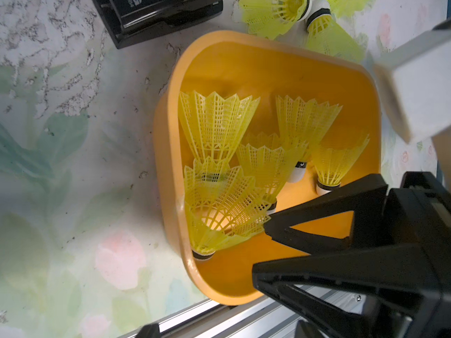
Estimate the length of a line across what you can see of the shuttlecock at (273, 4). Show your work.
Real size ~ 6.5 cm
Edges: (239, 4), (309, 4)
Size in the image = 309 - 239 = 70 px
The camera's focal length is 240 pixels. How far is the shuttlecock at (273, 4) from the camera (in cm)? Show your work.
Distance from the camera = focal length * real size / size in the image = 240 * 6.5 / 70 = 22.3 cm
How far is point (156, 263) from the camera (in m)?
0.195
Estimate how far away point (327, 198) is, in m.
0.158
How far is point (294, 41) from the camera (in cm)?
26.1
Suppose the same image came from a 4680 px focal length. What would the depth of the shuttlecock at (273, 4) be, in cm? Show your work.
Distance from the camera = focal length * real size / size in the image = 4680 * 6.5 / 70 = 434.6 cm
